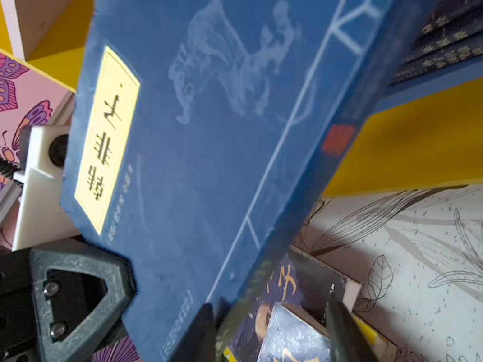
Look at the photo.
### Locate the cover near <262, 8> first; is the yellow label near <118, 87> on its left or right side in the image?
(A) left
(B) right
A

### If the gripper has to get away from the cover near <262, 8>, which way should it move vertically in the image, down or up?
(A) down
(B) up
A

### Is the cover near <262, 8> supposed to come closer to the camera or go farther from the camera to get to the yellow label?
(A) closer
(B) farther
B

